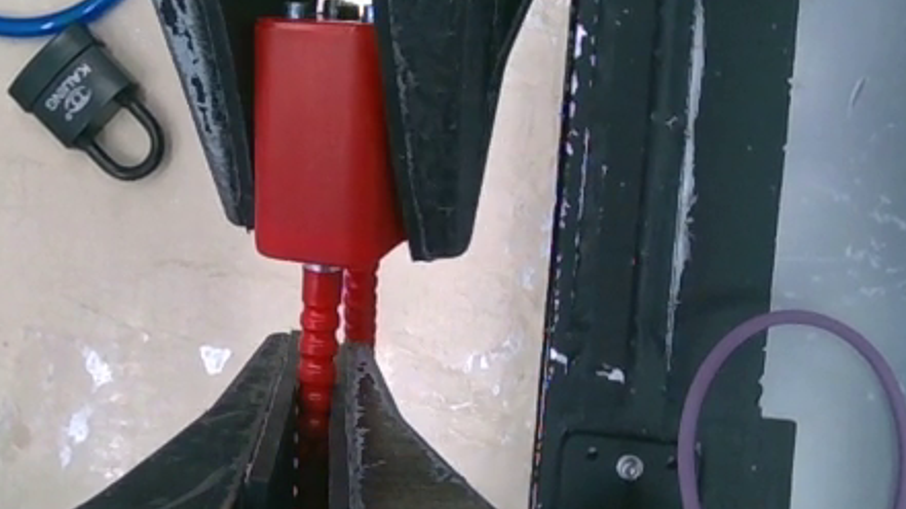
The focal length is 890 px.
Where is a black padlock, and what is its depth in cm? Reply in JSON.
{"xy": [72, 89], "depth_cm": 47.9}
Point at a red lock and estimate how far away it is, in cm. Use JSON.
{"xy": [325, 183], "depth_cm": 10.7}
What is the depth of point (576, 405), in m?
0.468
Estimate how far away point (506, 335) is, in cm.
47.6
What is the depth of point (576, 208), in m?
0.468
